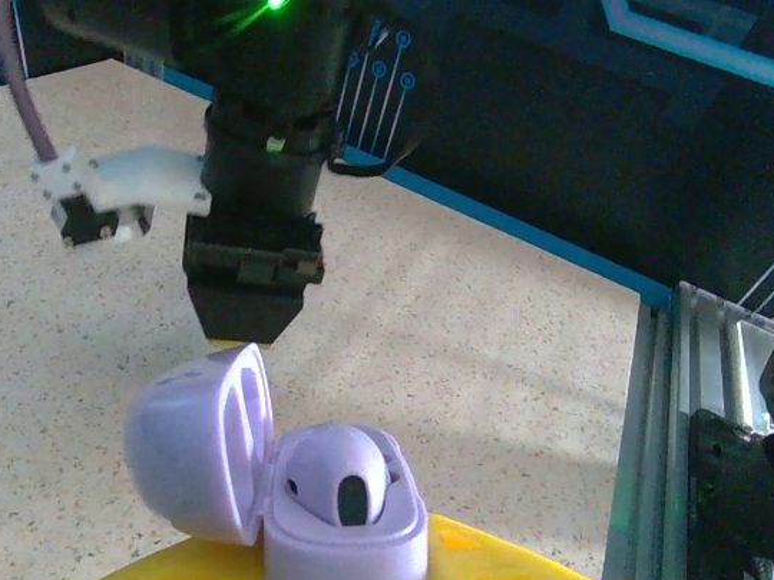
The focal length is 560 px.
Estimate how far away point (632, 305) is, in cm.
55.3
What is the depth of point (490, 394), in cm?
41.8
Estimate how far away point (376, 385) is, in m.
0.40
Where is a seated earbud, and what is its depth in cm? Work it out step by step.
Location: (334, 469)
Edges: (298, 439), (381, 510)
Size in pixels = √((381 − 298)² + (510 − 439)²) = 109 px
Physical size ≈ 1.3 cm
Distance = focal length × physical size ÷ size in pixels = 560 × 1.3 ÷ 109 = 6.7 cm
